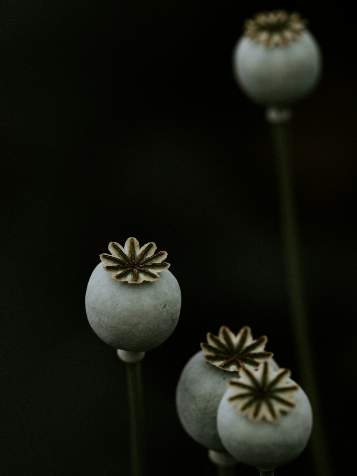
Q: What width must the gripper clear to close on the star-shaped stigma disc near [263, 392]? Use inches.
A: 1.0 inches.
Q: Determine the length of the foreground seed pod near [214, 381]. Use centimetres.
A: 5.0 centimetres.
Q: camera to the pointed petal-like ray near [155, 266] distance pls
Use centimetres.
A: 45.5 centimetres.
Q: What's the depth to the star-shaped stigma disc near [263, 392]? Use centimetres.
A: 42.9 centimetres.
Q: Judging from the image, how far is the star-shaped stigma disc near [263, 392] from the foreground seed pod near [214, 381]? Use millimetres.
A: 48 millimetres.
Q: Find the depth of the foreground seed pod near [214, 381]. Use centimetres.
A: 47.3 centimetres.
